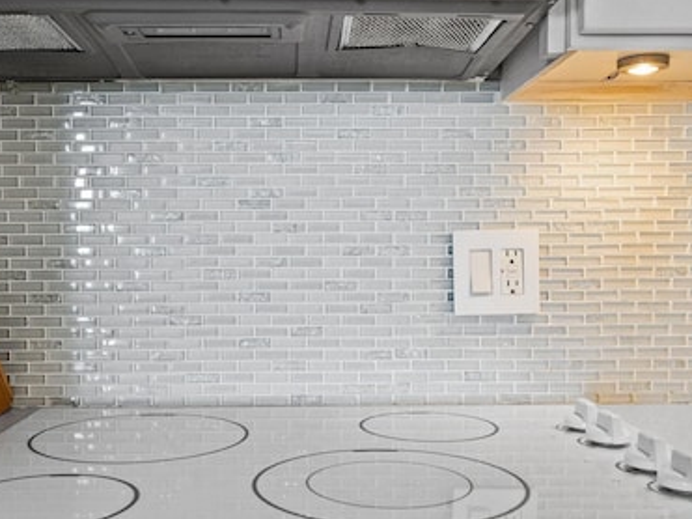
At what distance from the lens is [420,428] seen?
1125 mm

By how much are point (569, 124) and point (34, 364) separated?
1.01 m

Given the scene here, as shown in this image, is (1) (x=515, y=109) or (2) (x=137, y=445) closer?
(2) (x=137, y=445)

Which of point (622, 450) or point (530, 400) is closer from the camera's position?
point (622, 450)

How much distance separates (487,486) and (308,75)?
73 cm

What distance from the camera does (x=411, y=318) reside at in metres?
1.29

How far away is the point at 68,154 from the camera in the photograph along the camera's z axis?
48.6 inches

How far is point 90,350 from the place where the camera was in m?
1.24

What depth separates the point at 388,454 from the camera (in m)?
0.98

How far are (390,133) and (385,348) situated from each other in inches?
14.5

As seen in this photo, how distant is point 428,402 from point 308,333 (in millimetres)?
242

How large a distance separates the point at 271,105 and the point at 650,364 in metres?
0.80

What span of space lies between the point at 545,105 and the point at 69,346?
36.0 inches

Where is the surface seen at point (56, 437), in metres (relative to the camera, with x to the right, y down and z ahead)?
(-0.43, 0.26, 1.05)

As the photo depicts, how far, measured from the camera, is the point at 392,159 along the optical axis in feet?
4.21

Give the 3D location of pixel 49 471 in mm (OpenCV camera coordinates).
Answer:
(-373, 266, 895)

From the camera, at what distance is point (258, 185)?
1.26m

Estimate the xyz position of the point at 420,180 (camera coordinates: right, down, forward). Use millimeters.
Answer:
(126, -135, 1288)

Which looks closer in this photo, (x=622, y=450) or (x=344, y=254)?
(x=622, y=450)

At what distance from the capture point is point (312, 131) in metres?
1.27

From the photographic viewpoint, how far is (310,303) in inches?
50.2
